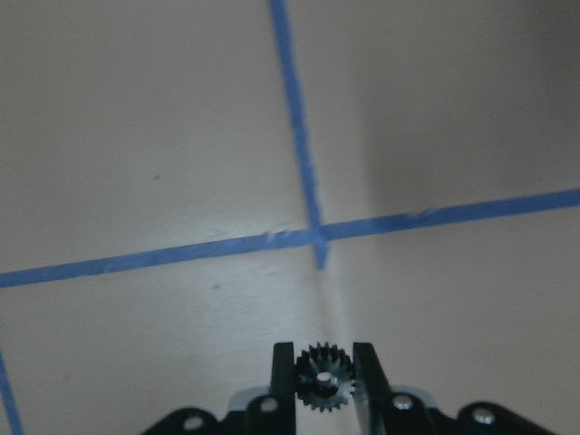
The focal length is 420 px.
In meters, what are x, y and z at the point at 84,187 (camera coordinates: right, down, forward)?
(-0.126, -0.018, 0.256)

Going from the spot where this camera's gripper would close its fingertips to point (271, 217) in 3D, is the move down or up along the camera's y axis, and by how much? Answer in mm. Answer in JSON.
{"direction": "up", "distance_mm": 58}

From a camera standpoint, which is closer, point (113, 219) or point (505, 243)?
point (505, 243)

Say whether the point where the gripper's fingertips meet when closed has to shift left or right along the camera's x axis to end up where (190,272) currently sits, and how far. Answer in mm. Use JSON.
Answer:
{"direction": "left", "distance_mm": 73}

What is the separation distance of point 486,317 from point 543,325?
0.030 m

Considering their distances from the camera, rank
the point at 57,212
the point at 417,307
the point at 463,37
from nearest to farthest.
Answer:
1. the point at 463,37
2. the point at 417,307
3. the point at 57,212

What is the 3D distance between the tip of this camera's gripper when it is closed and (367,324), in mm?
90

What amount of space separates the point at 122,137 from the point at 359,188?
0.463ft

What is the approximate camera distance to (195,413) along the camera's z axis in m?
0.109

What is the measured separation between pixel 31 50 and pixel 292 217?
0.604 feet

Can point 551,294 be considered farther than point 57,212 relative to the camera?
No

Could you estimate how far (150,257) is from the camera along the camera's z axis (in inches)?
10.09

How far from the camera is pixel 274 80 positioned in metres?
0.232

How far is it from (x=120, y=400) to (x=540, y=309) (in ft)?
0.852

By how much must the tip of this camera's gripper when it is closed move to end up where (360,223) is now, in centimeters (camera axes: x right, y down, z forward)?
(2.7, -5.4, 7.6)

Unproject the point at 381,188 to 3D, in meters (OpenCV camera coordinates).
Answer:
(0.050, -0.016, 0.232)

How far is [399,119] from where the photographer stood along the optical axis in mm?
226

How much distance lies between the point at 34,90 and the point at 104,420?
0.703 ft

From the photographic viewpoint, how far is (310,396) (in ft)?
0.405

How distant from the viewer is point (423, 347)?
9.51 inches

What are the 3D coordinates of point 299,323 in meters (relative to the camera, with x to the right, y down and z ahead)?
(0.004, 0.063, 0.249)

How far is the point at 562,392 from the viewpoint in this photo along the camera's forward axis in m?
0.234

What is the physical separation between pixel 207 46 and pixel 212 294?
0.143 m

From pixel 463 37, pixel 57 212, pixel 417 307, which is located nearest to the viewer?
pixel 463 37

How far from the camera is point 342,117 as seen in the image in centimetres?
23.0

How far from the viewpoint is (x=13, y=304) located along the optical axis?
0.274m

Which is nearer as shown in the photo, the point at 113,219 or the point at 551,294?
the point at 551,294
